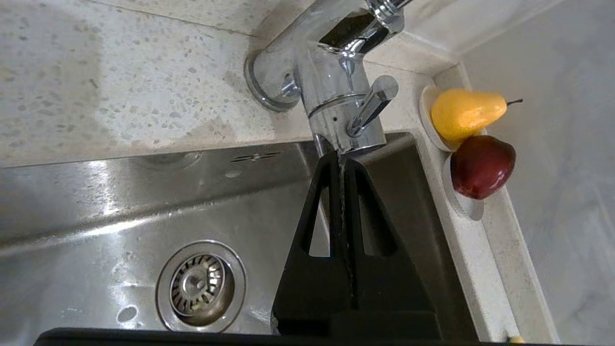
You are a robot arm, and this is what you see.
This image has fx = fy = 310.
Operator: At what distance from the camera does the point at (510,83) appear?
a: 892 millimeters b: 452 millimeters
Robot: b
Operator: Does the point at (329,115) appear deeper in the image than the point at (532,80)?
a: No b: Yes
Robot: a
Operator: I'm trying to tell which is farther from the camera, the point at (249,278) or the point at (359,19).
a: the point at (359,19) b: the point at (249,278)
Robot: b
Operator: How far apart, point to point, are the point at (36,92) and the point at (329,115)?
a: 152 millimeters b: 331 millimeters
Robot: a
